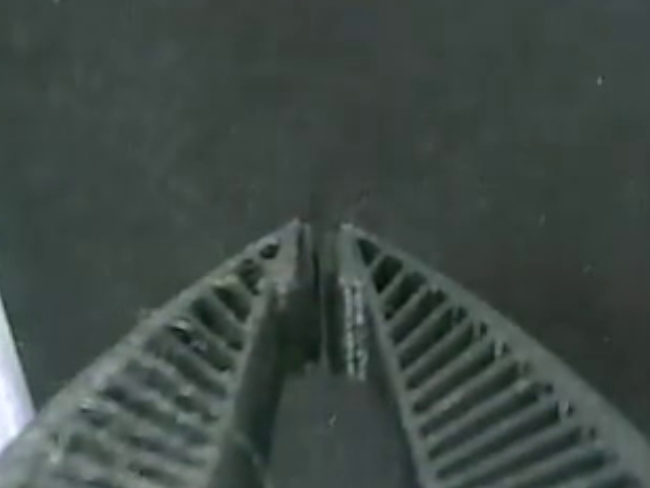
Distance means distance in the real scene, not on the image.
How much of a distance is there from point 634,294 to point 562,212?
0.024 m

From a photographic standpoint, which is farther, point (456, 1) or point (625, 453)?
point (456, 1)

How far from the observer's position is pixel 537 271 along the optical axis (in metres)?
0.211

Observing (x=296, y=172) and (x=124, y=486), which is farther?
(x=296, y=172)

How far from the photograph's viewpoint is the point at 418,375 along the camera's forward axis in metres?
0.106

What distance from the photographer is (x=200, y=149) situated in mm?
216

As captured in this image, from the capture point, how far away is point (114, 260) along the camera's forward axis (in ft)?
0.673

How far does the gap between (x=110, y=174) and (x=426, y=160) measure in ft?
0.233

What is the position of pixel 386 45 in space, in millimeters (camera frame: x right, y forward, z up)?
(15, 230, 49)

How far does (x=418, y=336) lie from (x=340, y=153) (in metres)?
0.113

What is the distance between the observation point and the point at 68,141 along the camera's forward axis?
21.5 centimetres

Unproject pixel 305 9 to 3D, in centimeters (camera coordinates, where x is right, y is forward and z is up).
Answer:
(-0.5, 23.2, 5.8)

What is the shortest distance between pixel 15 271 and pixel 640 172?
141mm

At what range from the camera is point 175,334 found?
11.1 centimetres

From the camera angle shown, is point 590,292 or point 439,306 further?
point 590,292

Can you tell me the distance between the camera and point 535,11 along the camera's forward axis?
0.780 ft

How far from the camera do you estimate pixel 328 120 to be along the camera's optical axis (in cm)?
22.1

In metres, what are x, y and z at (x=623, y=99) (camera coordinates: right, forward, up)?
(0.074, 0.230, 0.036)

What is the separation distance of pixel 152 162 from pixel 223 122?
0.018 metres

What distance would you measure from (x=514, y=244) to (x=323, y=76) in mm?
60

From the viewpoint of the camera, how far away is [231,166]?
21.5 centimetres
